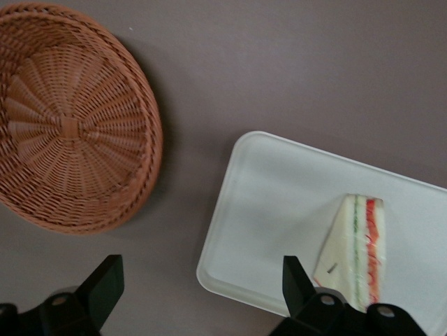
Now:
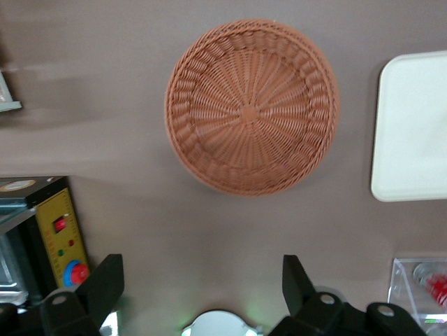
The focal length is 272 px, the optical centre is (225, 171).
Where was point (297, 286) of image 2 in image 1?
on the gripper
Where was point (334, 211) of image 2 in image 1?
[155, 279]
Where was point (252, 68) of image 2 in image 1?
[85, 74]
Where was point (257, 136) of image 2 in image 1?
[77, 159]
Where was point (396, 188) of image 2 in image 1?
[228, 280]
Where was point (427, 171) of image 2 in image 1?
[267, 274]
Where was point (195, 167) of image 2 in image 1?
out of view
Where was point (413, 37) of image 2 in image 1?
[284, 113]
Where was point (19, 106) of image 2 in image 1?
out of view
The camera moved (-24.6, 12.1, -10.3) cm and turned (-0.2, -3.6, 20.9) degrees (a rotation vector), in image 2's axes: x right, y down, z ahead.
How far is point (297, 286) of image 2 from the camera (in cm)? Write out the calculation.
Same point in image 1: it moves with the camera, so can't triangulate
Estimated depth: about 11.5 cm
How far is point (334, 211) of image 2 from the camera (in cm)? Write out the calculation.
Same point in image 1: (155, 279)
Lens distortion: small
Corrected for the turn = (155, 279) rotated by (0.2, 3.6, -20.9) degrees = (215, 292)
Shift in x = 215 - 334 = -119 px
Pixels from centre = 215 - 225 = -10 px
Depth = (focal length * move right - pixels from centre * move ahead) / shift = (272 * (-24.6) - (-10) * (-10.3)) / (-119) = (-6691.2 - 103) / (-119) = -6794.2 / (-119) = 57.1 cm
